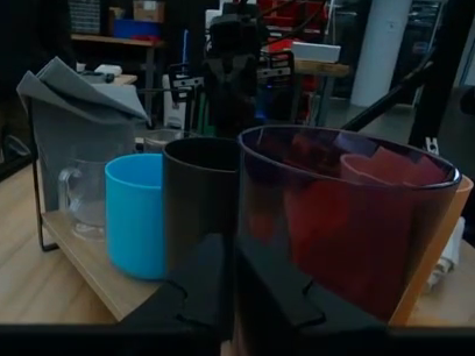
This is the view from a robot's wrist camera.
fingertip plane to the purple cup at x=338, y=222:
0.026m
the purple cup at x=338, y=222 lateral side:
Right
